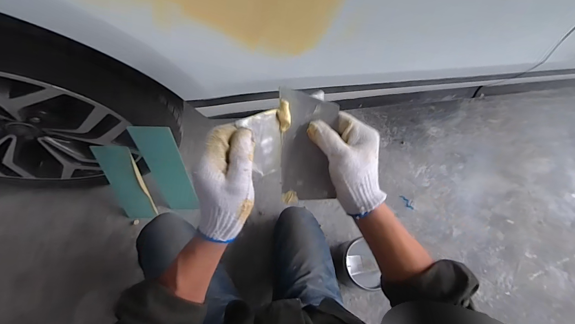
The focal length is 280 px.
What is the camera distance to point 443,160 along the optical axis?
3.621 feet

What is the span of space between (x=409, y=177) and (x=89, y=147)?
1057mm

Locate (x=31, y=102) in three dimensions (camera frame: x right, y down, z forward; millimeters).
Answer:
(-519, -120, 563)

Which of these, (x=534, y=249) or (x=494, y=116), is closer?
(x=534, y=249)

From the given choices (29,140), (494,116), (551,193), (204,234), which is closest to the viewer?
(204,234)

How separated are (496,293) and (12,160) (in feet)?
4.909

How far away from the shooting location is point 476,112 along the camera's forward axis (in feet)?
3.898

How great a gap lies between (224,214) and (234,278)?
0.724m

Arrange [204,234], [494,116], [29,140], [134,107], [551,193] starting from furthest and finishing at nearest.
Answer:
1. [494,116]
2. [551,193]
3. [29,140]
4. [134,107]
5. [204,234]

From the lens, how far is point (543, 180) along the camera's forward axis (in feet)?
3.547

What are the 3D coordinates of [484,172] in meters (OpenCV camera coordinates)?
(0.759, 0.040, 1.070)

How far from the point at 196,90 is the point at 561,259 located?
133.8 cm

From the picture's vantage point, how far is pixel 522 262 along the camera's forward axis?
38.30 inches

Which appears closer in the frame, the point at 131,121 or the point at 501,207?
the point at 131,121

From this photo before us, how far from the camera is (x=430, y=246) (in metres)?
0.977

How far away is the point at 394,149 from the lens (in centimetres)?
109.1

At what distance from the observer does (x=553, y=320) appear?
92.9 cm

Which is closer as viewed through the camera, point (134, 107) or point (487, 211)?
point (134, 107)

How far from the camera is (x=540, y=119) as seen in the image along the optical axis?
119.8cm

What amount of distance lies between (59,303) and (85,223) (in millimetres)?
258

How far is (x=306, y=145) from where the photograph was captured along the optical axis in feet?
1.168

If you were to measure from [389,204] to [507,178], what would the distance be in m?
0.484

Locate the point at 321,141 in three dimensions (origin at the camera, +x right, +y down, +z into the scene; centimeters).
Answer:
(4.2, -2.4, 33.5)
